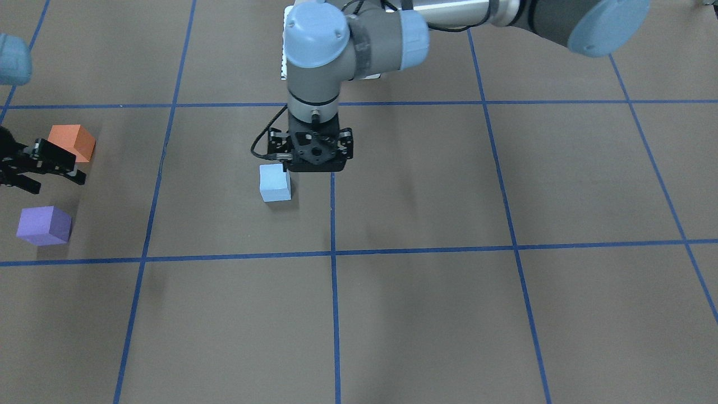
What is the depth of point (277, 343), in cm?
75.4
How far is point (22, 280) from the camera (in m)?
0.780
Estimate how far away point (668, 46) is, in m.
1.148
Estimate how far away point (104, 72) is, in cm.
100.2
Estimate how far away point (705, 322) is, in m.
0.809
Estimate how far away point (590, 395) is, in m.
0.746
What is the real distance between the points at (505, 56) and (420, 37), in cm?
69.8
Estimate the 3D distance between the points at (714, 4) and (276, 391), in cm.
164.0
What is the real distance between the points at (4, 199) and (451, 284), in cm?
98.4
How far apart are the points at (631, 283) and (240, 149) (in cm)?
93.1
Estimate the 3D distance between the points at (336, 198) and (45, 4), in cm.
100.5
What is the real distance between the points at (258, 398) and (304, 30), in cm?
63.2
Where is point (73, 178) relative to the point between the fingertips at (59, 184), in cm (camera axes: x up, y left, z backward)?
0.9, -4.5, 2.9
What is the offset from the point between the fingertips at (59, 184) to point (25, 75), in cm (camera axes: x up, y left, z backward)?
16.1, -0.6, 7.4
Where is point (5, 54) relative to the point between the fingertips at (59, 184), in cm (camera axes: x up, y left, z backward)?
18.2, -0.4, 10.6
